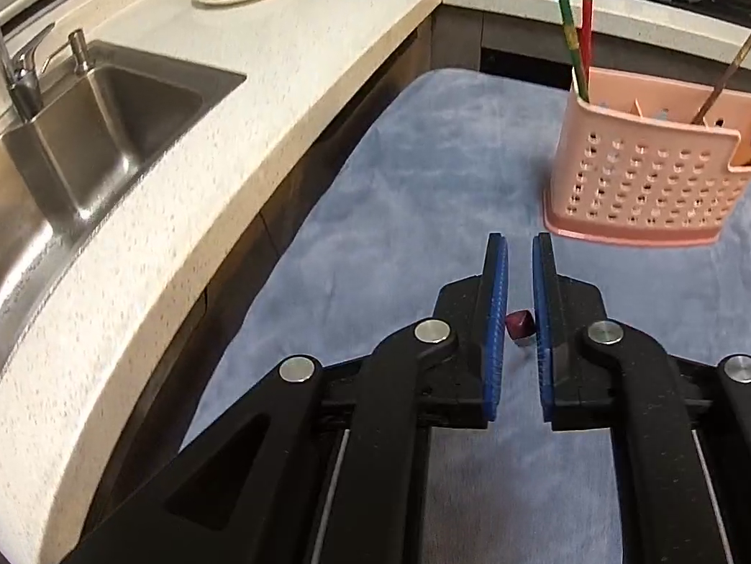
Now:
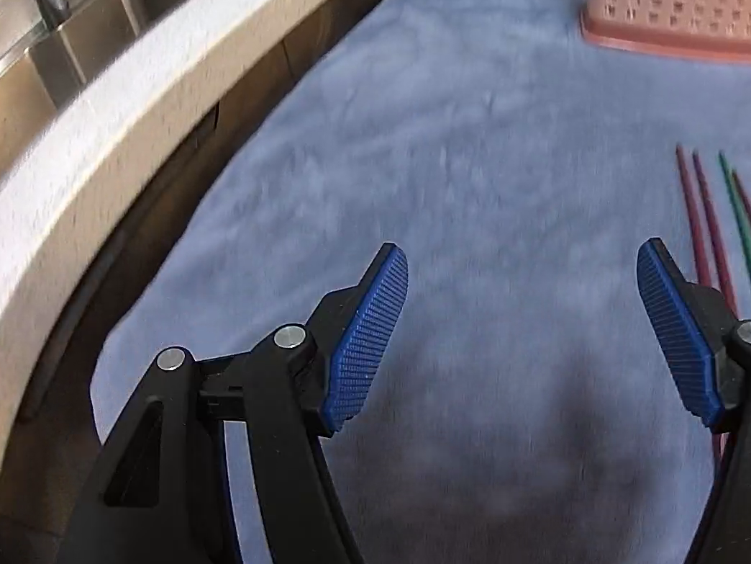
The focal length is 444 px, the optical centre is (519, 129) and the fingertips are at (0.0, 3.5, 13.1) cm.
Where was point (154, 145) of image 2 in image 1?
[156, 339]
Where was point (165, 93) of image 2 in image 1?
[160, 295]
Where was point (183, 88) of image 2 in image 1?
[174, 287]
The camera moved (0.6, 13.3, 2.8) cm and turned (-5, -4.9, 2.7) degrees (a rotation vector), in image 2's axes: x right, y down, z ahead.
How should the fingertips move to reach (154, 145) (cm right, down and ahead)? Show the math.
Same point in image 1: (156, 339)
Lens distortion: too large to triangulate
Depth ≈ 22.1 cm
Right of the camera ≈ -24.3 cm
Down from the camera ≈ 1.1 cm
Offset = (right, down, depth) − fingertips = (-24.3, 1.1, 22.1) − (0.0, 3.5, 13.1) = (-24.3, -2.4, 9.0) cm
Between the fingers? no
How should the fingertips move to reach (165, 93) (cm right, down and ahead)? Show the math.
Same point in image 1: (160, 295)
Lens distortion: too large to triangulate
Depth ≈ 22.6 cm
Right of the camera ≈ -23.6 cm
Down from the camera ≈ -2.4 cm
Offset = (right, down, depth) − fingertips = (-23.6, -2.4, 22.6) − (0.0, 3.5, 13.1) = (-23.6, -5.9, 9.5) cm
Between the fingers? no
